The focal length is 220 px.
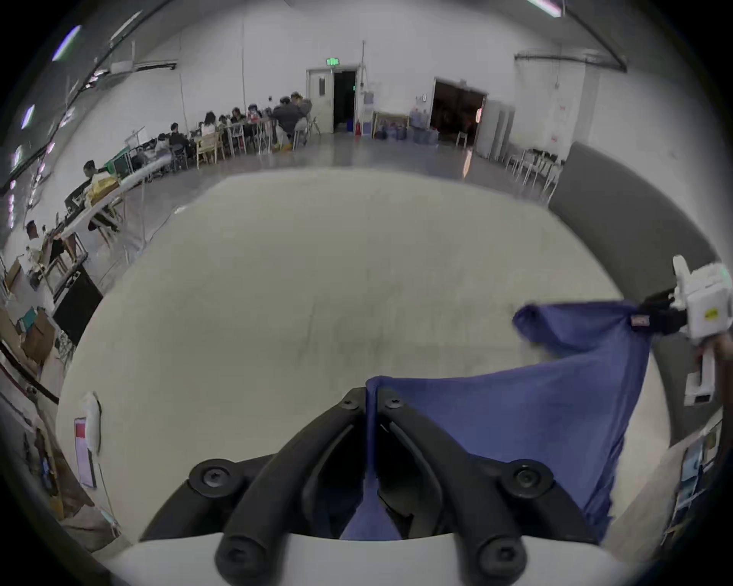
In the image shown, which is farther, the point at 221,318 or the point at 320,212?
the point at 320,212

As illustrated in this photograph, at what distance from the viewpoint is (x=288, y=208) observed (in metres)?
0.674

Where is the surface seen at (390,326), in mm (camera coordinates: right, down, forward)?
(43, 59, 389)

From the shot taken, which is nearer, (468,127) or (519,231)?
(519,231)

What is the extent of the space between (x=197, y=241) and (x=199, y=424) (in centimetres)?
55.7

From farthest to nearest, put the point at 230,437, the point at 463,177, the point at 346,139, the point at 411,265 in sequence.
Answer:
the point at 346,139 > the point at 463,177 > the point at 411,265 > the point at 230,437

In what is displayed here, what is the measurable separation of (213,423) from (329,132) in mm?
7056

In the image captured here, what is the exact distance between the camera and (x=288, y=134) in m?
3.365

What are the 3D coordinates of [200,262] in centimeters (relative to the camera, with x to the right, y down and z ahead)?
(-45.5, -8.5, 47.8)

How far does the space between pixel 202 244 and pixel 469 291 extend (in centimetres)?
75.3

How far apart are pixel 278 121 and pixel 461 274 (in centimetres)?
453.7

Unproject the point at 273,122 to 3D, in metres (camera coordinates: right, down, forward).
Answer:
(-1.970, -3.604, 3.363)

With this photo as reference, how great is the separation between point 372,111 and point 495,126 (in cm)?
335.9

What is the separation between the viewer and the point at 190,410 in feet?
0.800

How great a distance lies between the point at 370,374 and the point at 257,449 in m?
0.208

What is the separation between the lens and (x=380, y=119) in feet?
14.899

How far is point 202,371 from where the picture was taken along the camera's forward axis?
0.294 metres

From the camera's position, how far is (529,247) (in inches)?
24.67

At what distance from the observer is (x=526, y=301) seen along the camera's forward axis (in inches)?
17.70

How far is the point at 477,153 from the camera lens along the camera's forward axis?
517.7 cm

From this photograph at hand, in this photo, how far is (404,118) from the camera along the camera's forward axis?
14.706 ft

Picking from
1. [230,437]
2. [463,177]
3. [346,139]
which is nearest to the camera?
[230,437]

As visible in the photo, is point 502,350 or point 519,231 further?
point 519,231
